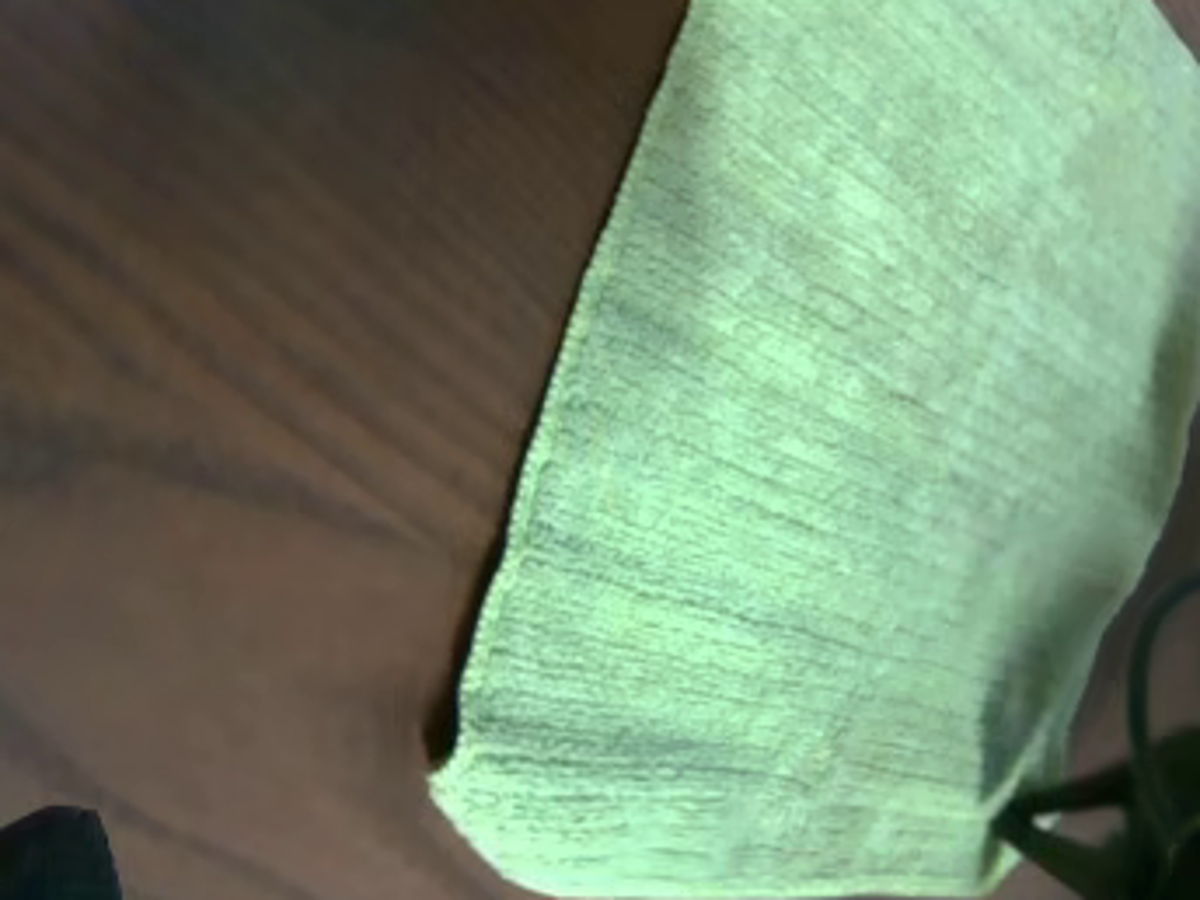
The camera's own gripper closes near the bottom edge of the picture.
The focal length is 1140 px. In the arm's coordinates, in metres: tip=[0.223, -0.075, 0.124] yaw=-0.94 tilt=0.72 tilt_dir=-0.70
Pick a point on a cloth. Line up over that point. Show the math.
Cloth: at (950, 225)
Spot straight below the gripper: (103, 486)
Gap right in the image ~ 0.230 m
Gap up in the image ~ 0.035 m
Image right, in the arm's axes = (cos(yaw), sin(yaw)) = (cos(-0.94), sin(-0.94)) = (0.590, -0.808)
Image up, in the arm's axes = (-sin(yaw), cos(yaw)) = (0.808, 0.590)
Move = gap right * image right + gap up * image up = 0.230 * (0.590, -0.808) + 0.035 * (0.808, 0.590) = (0.164, -0.165) m
Target = tip + move = (0.223, -0.075) + (0.164, -0.165) = (0.387, -0.240) m
Length of the move = sqrt(0.164**2 + (-0.165)**2) = 0.233 m
Lined up to begin with (within 0.02 m)? 0.233 >= 0.02, so no
